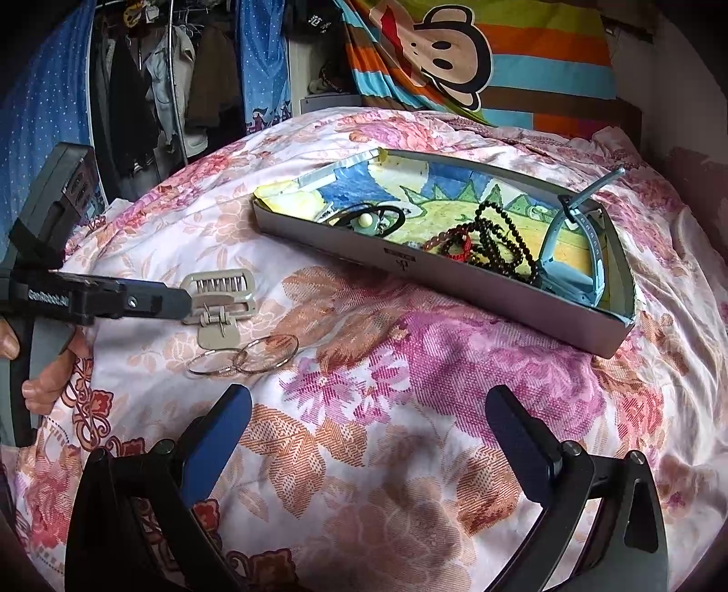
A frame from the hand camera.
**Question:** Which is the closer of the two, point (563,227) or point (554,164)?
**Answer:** Between point (554,164) and point (563,227), the nearer to the camera turns out to be point (563,227).

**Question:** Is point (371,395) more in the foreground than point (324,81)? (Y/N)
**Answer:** Y

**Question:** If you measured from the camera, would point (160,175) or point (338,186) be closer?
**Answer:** Between point (160,175) and point (338,186), the one that comes first in depth is point (338,186).

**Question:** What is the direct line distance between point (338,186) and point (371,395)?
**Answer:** Going straight from point (338,186) to point (371,395) covers 287 millimeters.

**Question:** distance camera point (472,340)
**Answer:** From the viewpoint of this photo, point (472,340) is 145 millimeters away.

